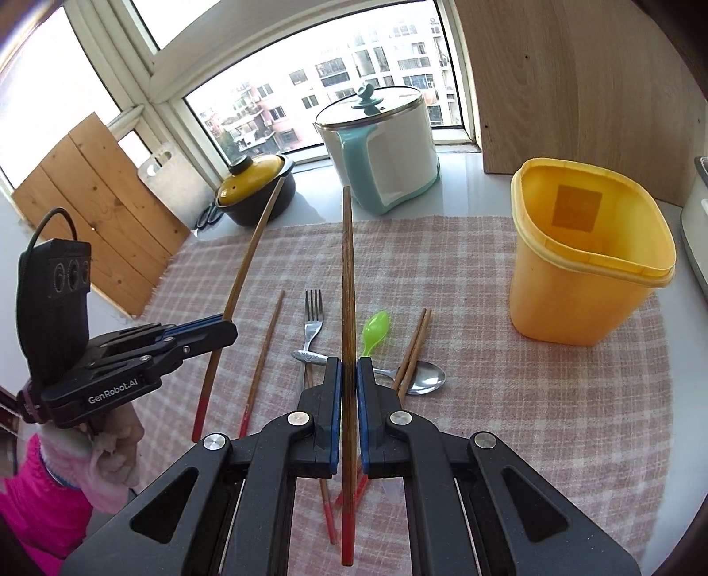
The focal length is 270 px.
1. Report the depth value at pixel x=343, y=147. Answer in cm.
Approximately 29.8 centimetres.
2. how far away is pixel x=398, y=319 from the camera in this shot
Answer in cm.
Approximately 29.4 centimetres.
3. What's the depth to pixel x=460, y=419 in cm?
Approximately 21.4 centimetres.
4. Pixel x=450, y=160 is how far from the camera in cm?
Approximately 43.4 centimetres.
